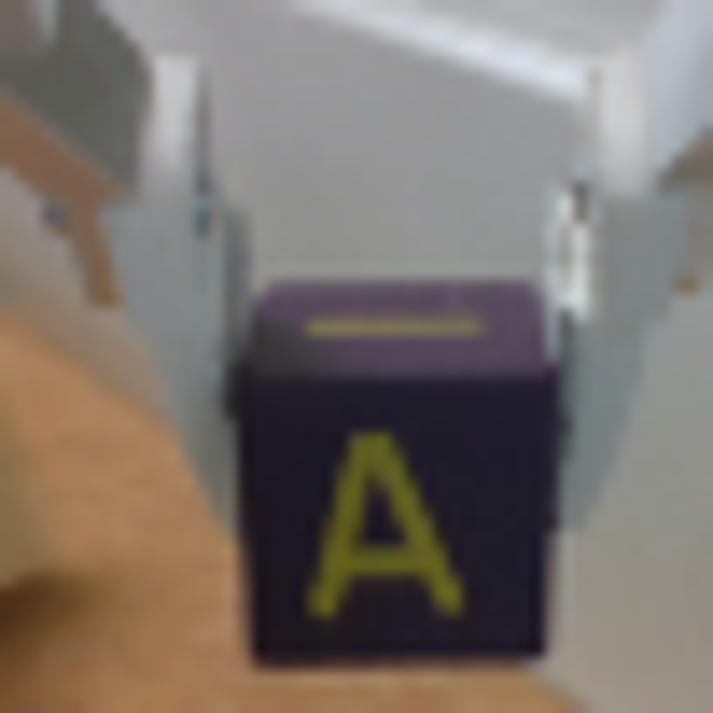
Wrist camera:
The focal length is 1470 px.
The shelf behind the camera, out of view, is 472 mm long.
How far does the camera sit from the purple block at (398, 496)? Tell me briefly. 18.9cm.
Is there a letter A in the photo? Yes, there is.
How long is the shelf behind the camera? The shelf behind the camera is 472 mm long.
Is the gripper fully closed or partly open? The gripper is partly open, with its fingers on either side of a block.
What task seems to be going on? Gripping a lettered block
